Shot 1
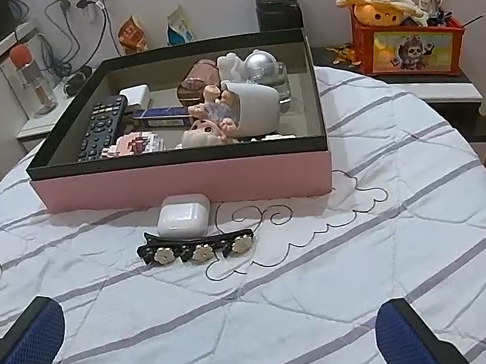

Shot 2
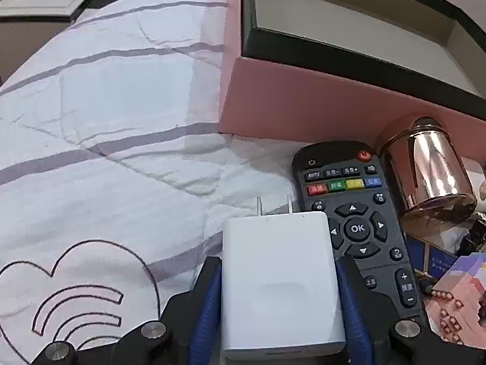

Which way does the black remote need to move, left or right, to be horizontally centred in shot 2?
left
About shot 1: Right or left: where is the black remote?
left
